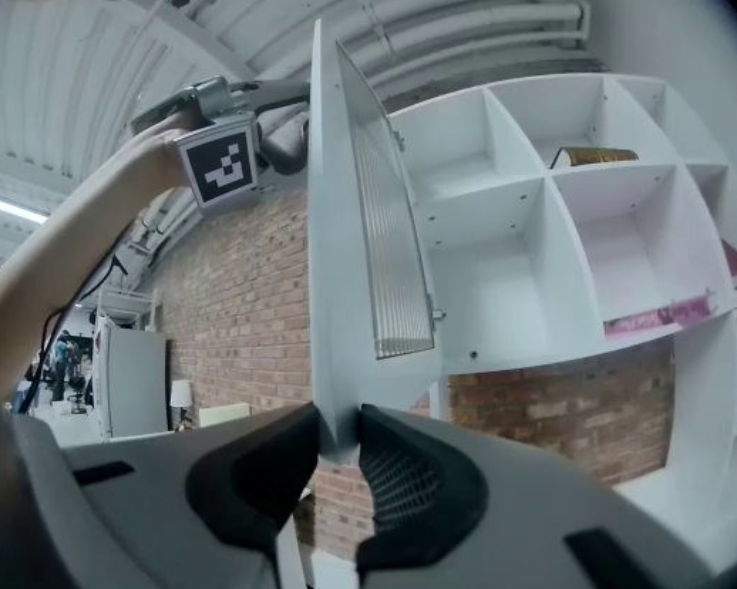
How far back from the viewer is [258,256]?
1082 millimetres

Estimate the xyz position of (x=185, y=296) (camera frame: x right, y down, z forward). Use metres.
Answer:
(-1.538, 0.006, 1.450)

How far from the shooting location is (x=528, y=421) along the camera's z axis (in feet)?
1.610

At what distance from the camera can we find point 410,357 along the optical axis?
0.183 metres

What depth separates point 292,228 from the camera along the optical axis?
100.6 centimetres

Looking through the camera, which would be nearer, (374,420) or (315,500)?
(374,420)

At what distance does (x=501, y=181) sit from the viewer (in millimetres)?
356

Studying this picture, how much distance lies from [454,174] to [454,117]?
0.183m

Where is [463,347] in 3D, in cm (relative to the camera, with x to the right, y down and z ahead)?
(25.3, 13.9, 54.8)

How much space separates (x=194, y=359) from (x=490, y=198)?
6.014 feet

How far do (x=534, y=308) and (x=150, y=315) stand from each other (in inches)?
130.07

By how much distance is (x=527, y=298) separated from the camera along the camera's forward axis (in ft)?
1.648

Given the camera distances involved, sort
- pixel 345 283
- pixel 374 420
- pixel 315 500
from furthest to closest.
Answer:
pixel 315 500
pixel 345 283
pixel 374 420

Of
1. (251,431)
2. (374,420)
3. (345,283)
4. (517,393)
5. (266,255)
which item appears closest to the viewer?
(251,431)

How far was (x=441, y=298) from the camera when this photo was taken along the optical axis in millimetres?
593

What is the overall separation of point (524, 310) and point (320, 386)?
58.4 cm

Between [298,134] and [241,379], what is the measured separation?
3.805 ft

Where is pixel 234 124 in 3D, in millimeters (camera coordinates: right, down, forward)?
(-85, -115, 105)

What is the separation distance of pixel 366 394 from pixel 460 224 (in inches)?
19.17

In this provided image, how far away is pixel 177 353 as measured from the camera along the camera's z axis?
1.369 m

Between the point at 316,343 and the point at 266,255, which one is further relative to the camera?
the point at 266,255

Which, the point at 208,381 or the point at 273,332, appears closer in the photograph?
the point at 273,332

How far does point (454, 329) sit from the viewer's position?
0.564m
